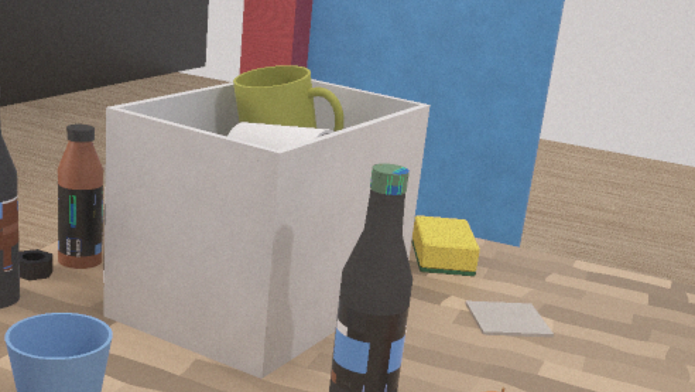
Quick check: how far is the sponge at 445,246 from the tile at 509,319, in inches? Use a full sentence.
The actual distance between the sponge at 445,246 and the tile at 509,319 is close to 5.7 inches.
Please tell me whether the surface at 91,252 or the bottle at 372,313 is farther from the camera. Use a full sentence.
Comparing how far the surface at 91,252 and the bottle at 372,313 are from the camera, the farther is the surface at 91,252.
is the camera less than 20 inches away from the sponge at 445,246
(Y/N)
N.
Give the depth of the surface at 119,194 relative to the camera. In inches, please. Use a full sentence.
Looking through the camera, the surface at 119,194 is about 36.6 inches away.
